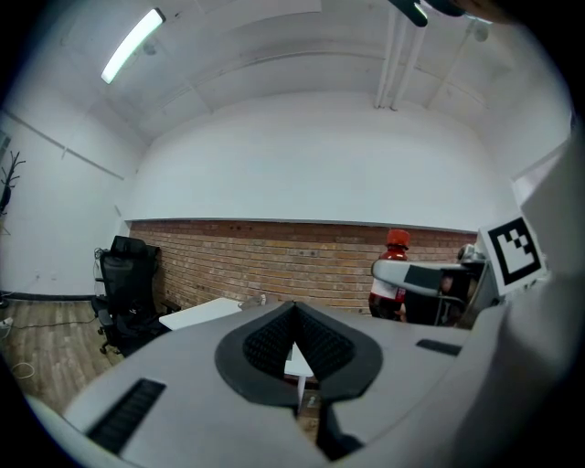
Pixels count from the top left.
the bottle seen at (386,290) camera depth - 13.8 centimetres.
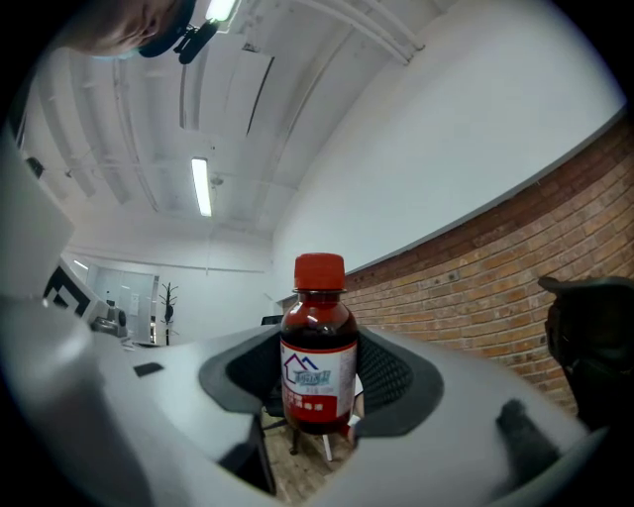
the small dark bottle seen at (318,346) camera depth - 6.7 centimetres.
